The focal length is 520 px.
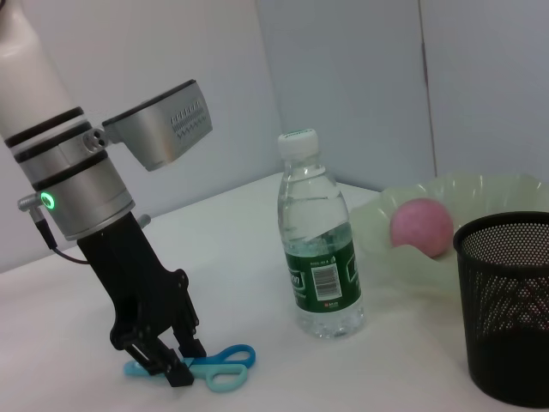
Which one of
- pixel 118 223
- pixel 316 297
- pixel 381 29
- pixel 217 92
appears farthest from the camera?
pixel 217 92

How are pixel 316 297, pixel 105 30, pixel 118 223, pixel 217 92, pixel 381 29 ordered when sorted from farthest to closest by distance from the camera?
pixel 217 92, pixel 105 30, pixel 381 29, pixel 316 297, pixel 118 223

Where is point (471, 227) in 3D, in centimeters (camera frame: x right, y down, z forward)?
(13.4, 1.4, 36.7)

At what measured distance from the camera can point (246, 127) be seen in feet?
3.124

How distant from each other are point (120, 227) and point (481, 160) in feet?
1.345

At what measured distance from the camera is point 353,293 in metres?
0.441

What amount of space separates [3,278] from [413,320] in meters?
0.598

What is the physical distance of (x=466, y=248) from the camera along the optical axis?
365 millimetres

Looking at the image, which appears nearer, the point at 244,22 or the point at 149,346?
the point at 149,346

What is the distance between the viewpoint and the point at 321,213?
0.417 metres

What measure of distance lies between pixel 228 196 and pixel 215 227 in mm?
151

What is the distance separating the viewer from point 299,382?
0.407 meters

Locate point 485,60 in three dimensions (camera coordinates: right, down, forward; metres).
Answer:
(0.214, -0.153, 0.546)

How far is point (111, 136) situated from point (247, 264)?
0.985 ft

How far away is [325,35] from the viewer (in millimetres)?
771

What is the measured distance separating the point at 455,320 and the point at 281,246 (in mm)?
267

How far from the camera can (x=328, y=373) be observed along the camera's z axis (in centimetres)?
41.0

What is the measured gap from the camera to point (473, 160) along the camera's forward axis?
60.3cm

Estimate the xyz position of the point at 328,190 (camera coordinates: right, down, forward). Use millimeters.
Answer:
(39, -14, 419)

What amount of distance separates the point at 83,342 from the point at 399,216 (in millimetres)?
350

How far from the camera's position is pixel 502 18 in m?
0.513

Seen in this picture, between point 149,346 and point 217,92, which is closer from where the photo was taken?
point 149,346

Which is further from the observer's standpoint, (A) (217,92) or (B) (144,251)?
(A) (217,92)
